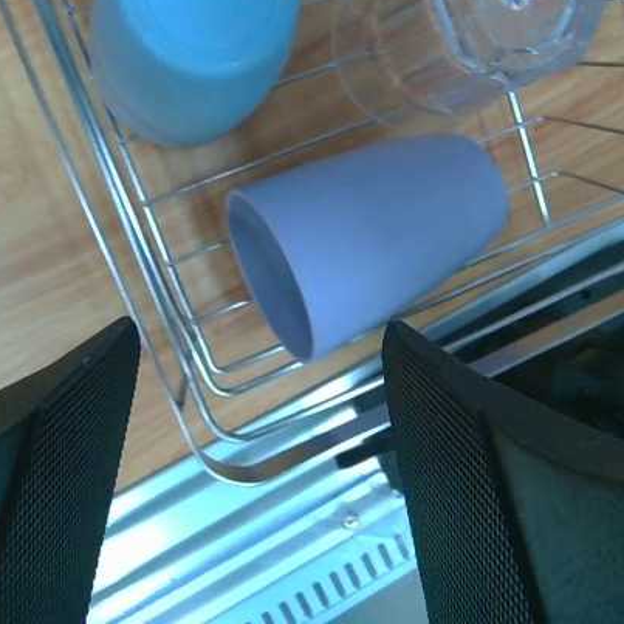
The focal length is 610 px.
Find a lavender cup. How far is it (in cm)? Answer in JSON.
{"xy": [349, 236], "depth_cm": 22.1}
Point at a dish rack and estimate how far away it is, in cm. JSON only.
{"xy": [613, 152], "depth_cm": 35.6}
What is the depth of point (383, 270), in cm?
22.4
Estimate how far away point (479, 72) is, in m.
0.209
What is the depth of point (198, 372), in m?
0.315
